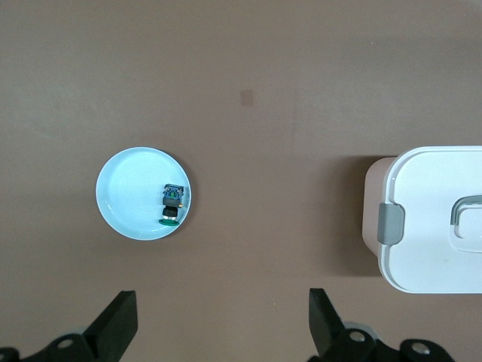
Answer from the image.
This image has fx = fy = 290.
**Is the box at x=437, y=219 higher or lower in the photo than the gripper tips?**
higher

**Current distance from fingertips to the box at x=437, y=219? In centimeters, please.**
41.4

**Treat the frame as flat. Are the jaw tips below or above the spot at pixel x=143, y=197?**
below

